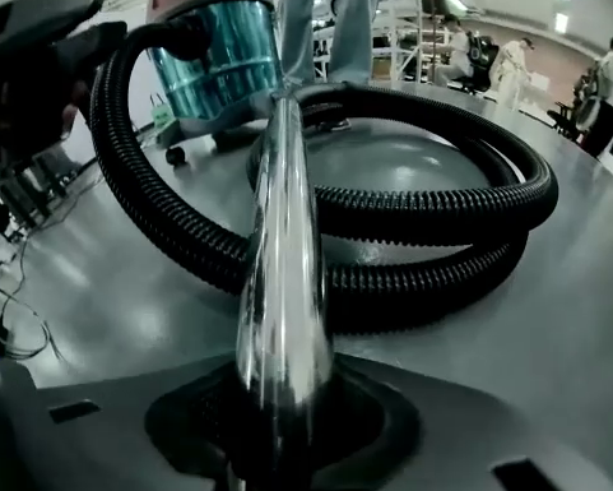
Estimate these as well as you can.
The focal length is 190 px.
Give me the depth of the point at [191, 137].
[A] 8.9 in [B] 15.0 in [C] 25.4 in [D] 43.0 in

B

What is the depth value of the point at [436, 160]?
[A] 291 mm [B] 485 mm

A

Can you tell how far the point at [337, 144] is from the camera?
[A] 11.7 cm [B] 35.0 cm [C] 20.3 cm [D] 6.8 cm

B

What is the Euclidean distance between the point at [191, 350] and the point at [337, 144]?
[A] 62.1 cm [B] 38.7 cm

B

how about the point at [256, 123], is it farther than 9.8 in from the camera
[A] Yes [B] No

A

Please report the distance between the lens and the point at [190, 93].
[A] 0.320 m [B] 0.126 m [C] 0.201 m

A

